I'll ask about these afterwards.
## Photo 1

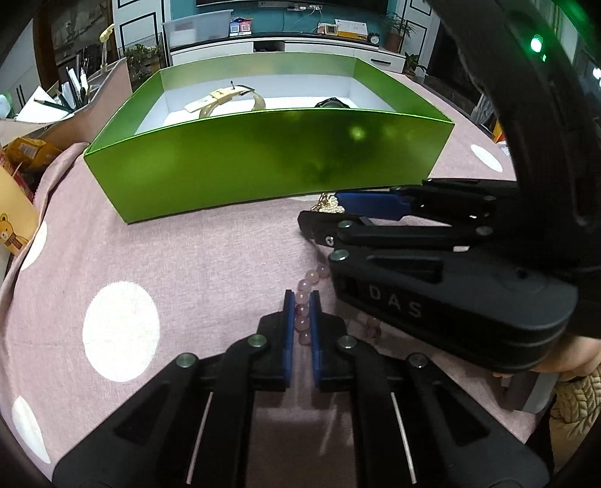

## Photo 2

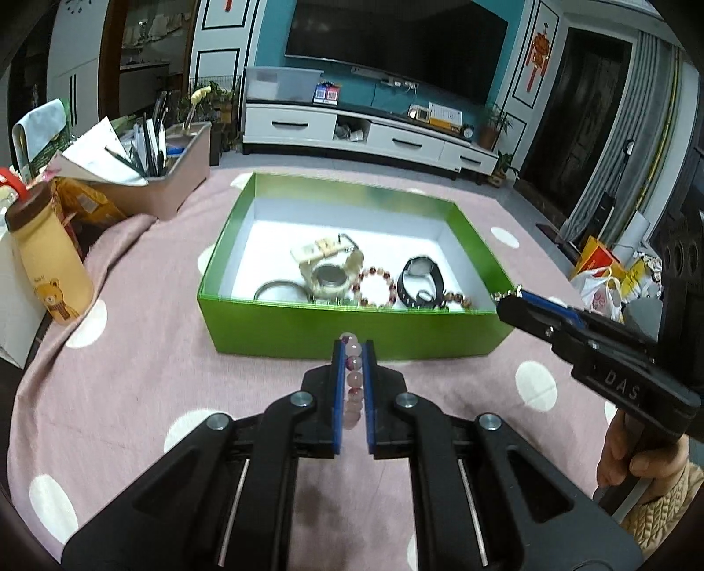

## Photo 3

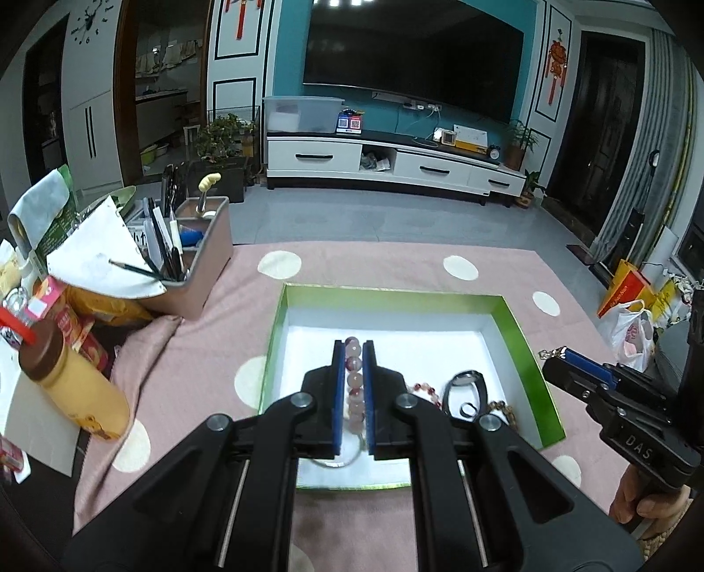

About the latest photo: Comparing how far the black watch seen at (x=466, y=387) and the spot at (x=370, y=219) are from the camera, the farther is the spot at (x=370, y=219).
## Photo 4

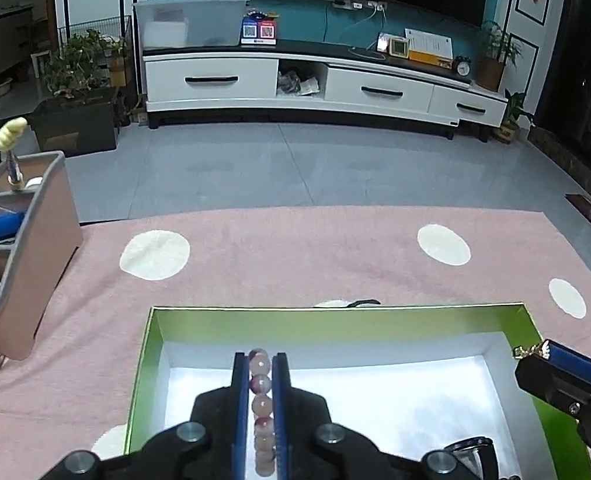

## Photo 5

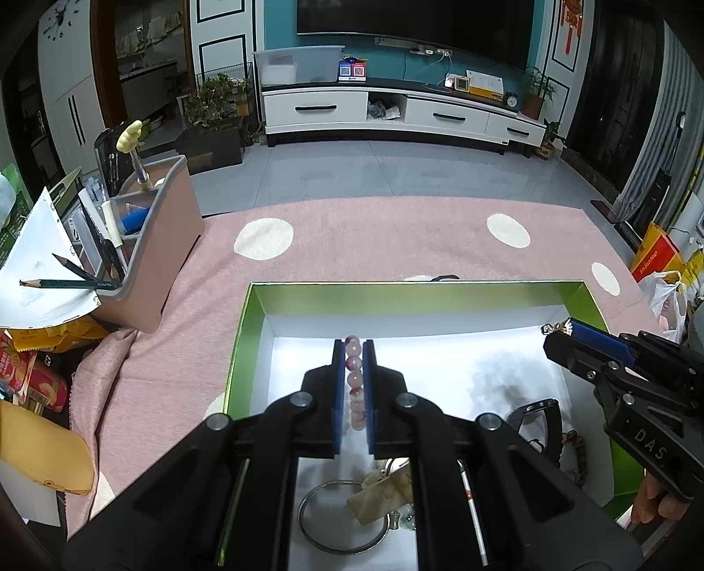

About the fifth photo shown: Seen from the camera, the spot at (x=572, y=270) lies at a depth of 287 millimeters.
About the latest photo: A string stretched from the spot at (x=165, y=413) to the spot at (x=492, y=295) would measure 275 millimeters.
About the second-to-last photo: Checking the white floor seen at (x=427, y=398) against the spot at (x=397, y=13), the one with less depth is the white floor seen at (x=427, y=398).
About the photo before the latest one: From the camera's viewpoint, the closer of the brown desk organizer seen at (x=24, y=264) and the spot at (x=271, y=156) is the brown desk organizer seen at (x=24, y=264).
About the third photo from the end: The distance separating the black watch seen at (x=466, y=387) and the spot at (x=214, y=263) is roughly 379 millimeters.
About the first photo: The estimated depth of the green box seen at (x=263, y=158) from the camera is 138 millimeters.
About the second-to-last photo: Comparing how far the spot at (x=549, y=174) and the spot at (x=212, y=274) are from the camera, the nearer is the spot at (x=212, y=274).
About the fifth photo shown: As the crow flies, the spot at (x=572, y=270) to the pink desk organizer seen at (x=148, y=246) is 506 millimeters.
